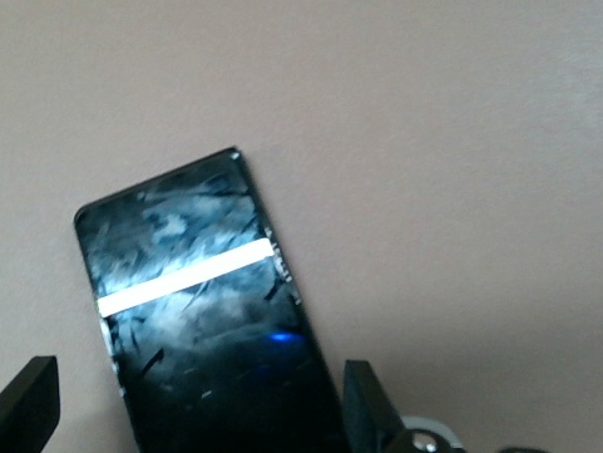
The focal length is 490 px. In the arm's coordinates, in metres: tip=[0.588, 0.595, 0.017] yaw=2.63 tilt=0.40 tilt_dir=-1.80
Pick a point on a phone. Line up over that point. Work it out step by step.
Phone: at (230, 394)
Where the gripper would land: (211, 368)
Error right in the picture ~ 0.006 m
Error up in the picture ~ -0.009 m
Picture right, in the arm's axes = (cos(yaw), sin(yaw)) = (cos(2.63), sin(2.63)) = (-0.872, 0.490)
Picture up, in the arm's axes = (-sin(yaw), cos(yaw)) = (-0.490, -0.872)
Move = error right * picture right + error up * picture up = 0.006 * (-0.872, 0.490) + (-0.009) * (-0.490, -0.872) = (-0.001, 0.011) m
New position = tip + move = (0.588, 0.595) + (-0.001, 0.011) = (0.587, 0.606) m
Length of the move = sqrt((-0.001)**2 + 0.011**2) = 0.011 m
Lined up to begin with (within 0.02 m)? 0.011 < 0.02, so yes
